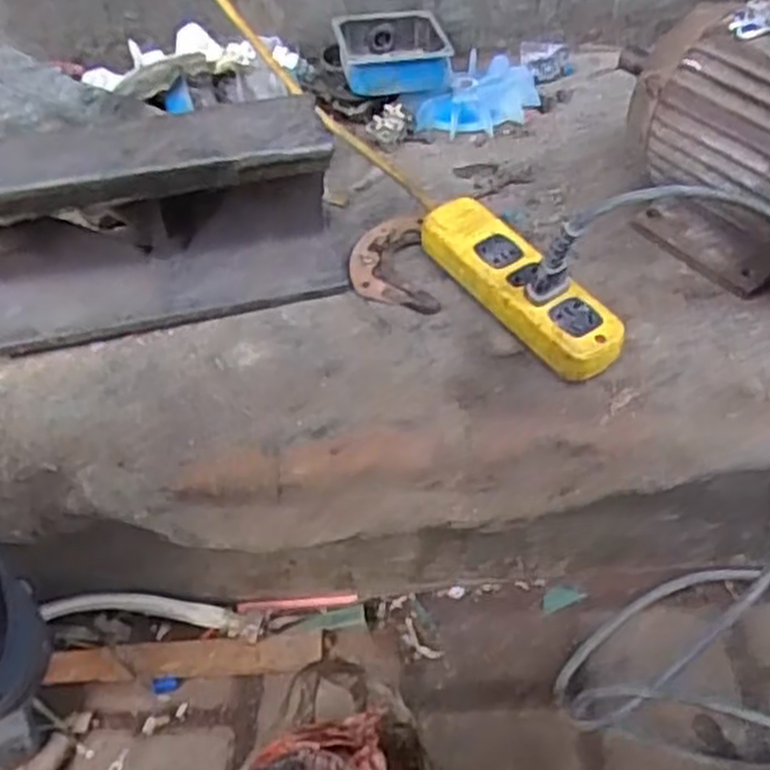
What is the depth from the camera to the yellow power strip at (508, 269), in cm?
65.0
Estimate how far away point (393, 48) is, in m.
0.812
